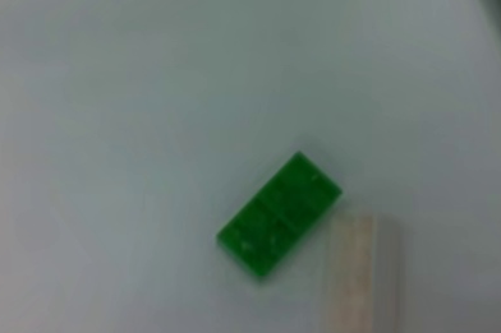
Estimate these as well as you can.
**Question:** Sanity check: how long is the green block at (283, 212) really? No need to be exact.
**Answer:** 0.03m

**Question:** Exceeds 0.04m in width: the green block at (283, 212)? Write 1 for yes and 0 for no.
**Answer:** 0

